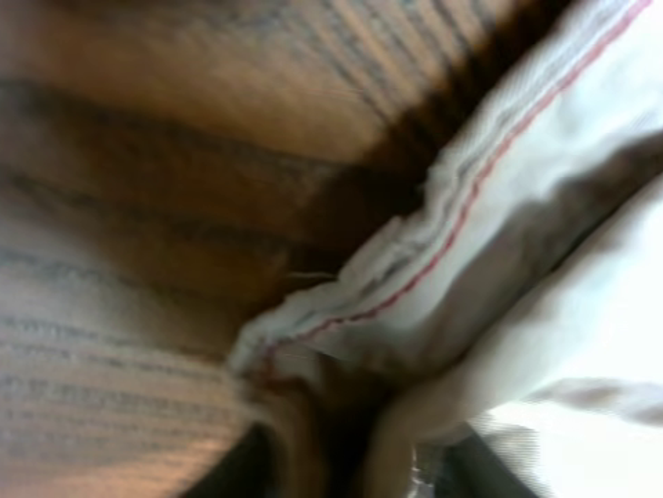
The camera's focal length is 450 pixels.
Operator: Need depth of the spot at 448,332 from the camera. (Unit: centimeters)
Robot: 7.7 centimeters
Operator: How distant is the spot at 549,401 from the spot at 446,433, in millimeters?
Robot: 35 millimeters
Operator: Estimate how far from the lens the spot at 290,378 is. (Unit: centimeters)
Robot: 8.2 centimeters
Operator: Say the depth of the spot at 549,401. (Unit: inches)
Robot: 3.6 inches
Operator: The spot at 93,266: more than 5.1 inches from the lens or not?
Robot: no
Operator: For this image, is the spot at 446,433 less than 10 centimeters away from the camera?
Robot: yes
